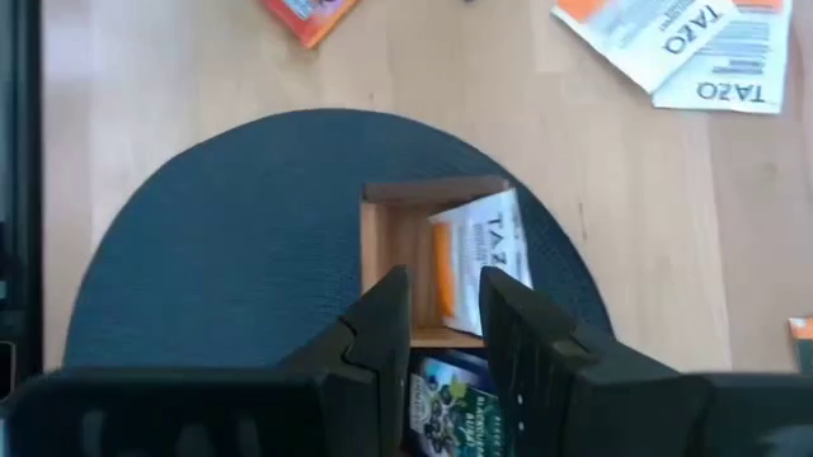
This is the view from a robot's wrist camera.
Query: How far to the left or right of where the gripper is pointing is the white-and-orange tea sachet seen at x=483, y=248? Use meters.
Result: Something like 0.027 meters right.
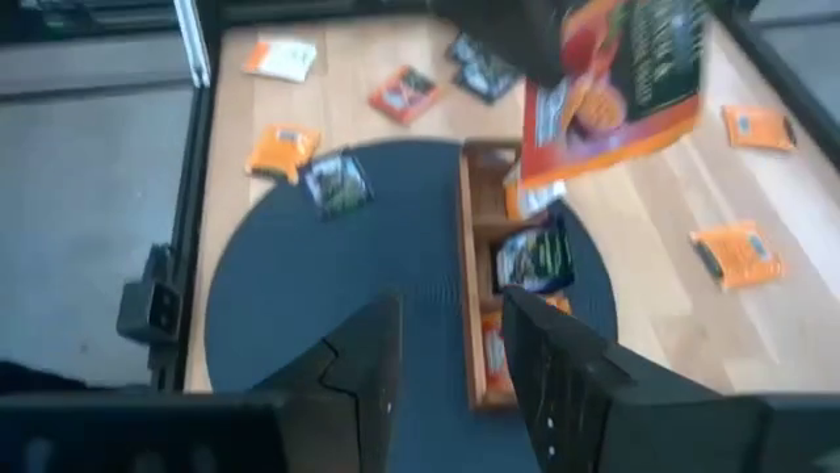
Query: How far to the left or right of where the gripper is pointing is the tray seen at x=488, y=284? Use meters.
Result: Something like 0.056 meters right.
